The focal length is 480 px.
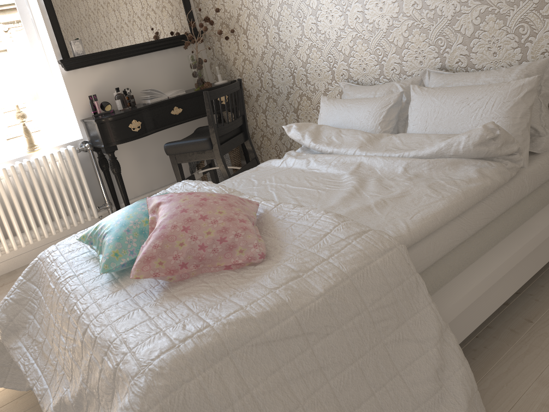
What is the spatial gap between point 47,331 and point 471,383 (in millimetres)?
1245

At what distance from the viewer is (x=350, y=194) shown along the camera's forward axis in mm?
1647

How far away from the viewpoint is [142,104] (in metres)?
3.35

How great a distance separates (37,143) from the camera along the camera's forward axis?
3408mm

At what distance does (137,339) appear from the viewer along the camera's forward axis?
107 centimetres

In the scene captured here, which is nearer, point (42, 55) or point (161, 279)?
point (161, 279)

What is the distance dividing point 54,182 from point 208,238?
2.25 metres

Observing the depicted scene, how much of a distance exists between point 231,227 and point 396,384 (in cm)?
55

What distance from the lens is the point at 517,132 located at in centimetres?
168

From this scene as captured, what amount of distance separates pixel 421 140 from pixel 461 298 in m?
0.72

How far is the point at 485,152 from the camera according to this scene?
5.21 feet

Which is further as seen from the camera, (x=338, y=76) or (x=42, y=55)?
(x=42, y=55)

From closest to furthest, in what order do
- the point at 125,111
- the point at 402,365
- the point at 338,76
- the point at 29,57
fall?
the point at 402,365
the point at 338,76
the point at 125,111
the point at 29,57

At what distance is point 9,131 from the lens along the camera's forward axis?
3.30 meters

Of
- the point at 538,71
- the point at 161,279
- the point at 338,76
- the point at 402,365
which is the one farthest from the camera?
the point at 338,76

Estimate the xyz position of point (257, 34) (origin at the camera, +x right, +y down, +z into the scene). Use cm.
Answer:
(-11, -116, 318)

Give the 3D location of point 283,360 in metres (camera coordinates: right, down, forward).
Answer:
(0.02, 0.32, 1.05)

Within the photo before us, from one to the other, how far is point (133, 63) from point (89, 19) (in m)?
0.42

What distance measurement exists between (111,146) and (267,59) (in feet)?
3.89

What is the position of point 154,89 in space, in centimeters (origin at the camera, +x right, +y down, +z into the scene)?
(-85, -82, 334)

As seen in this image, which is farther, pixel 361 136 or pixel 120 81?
pixel 120 81

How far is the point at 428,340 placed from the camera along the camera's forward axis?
1177mm

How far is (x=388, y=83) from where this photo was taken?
233 cm
